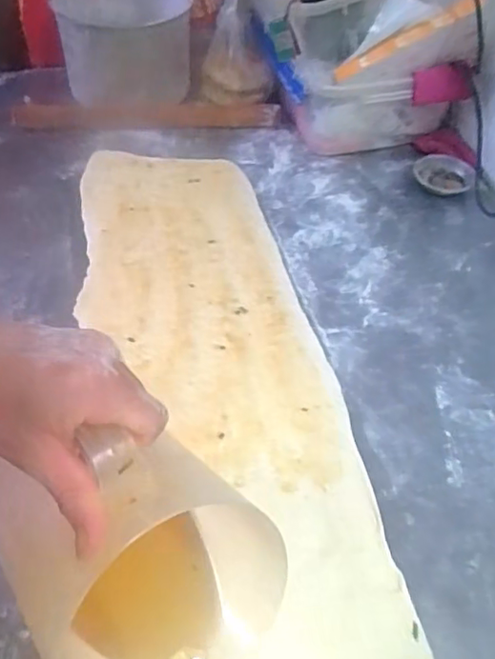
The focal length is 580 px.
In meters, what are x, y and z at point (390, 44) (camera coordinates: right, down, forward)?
(0.179, -0.359, 0.756)

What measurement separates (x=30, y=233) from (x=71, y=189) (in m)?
0.108

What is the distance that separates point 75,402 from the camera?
0.257m

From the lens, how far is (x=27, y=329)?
27.6 centimetres

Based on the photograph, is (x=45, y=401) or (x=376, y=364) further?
(x=376, y=364)

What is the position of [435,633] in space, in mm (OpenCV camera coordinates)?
(153, 249, 471)

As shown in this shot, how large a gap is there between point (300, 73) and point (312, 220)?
0.195 m

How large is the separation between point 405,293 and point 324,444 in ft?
0.804

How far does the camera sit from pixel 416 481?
22.17 inches

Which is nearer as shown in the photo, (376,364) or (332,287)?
(376,364)

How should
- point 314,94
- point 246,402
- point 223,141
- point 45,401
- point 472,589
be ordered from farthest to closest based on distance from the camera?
point 223,141
point 314,94
point 246,402
point 472,589
point 45,401

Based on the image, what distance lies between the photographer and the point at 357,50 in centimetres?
76.3

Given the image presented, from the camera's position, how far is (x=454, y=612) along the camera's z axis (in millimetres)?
483

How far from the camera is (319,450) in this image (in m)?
0.570

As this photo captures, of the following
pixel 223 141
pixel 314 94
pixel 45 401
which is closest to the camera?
pixel 45 401

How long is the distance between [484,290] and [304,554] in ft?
1.359

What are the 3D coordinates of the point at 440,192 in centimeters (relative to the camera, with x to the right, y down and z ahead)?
(26.6, -18.9, 82.7)

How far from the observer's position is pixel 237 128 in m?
0.922

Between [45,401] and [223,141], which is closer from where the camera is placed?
[45,401]

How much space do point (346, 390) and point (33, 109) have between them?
0.690m

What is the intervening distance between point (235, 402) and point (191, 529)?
0.228m

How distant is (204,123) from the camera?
934mm

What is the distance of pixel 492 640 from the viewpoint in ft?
1.540
